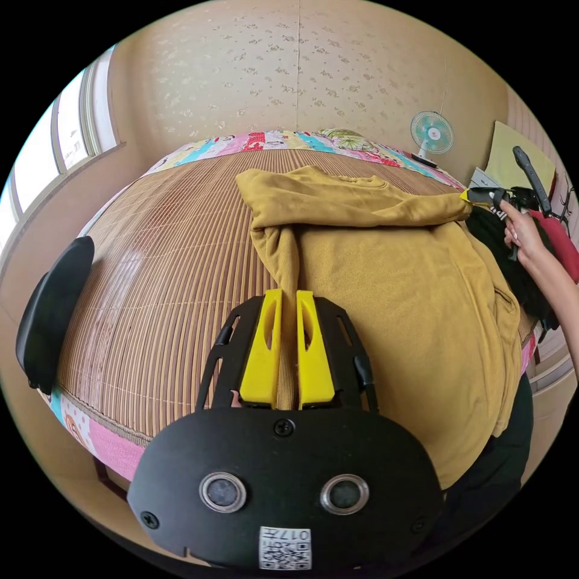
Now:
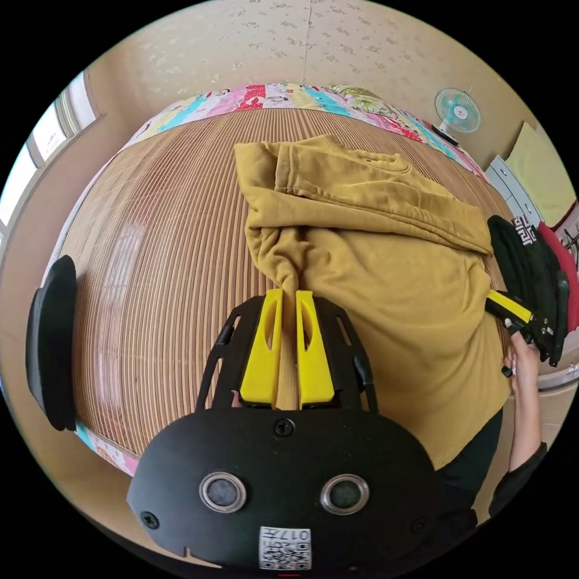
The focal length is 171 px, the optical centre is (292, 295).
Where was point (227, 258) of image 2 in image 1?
[234, 233]
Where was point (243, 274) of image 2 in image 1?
[247, 242]
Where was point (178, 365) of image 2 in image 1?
[176, 308]
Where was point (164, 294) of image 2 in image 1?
[177, 259]
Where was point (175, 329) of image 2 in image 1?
[181, 280]
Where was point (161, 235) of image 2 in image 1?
[181, 224]
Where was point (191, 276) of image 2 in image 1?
[203, 245]
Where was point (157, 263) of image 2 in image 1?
[175, 241]
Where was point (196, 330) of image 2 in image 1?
[201, 279]
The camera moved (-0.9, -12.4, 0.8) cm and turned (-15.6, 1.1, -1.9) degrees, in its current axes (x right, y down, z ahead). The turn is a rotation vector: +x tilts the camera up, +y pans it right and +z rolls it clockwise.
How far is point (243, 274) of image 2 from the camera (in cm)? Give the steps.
Match in image 1: (247, 242)
Lens distortion: small
Without the rotation = (247, 242) rotated by (15.6, -1.1, 1.9) degrees = (240, 182)
Parallax in y = 182 − 274 = -92 px
Pixels from centre = 182 − 295 = -113 px
Depth = (focal length × move down − pixels from centre × move ahead) ÷ parallax = (171 × (-12.4) − (-113) × 0.8) ÷ (-92) = (-2120.4 − (-90.4)) ÷ (-92) = -2030 ÷ (-92) = 22.1 cm
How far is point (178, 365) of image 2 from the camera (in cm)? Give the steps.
Match in image 1: (176, 308)
Lens distortion: too large to triangulate
Estimated depth ≈ 17.4 cm
